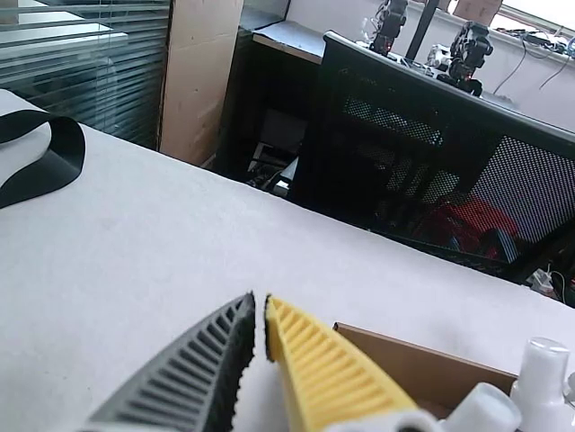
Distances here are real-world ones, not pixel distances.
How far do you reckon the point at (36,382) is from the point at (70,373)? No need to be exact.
21 mm
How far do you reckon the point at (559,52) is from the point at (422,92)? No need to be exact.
1977 mm
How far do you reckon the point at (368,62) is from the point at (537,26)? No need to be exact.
1984 mm
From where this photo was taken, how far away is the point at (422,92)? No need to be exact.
696 mm
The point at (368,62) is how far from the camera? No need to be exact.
708 mm
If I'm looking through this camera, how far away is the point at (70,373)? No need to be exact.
283 mm
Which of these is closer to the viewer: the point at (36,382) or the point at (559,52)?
the point at (36,382)
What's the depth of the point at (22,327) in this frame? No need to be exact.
297 mm
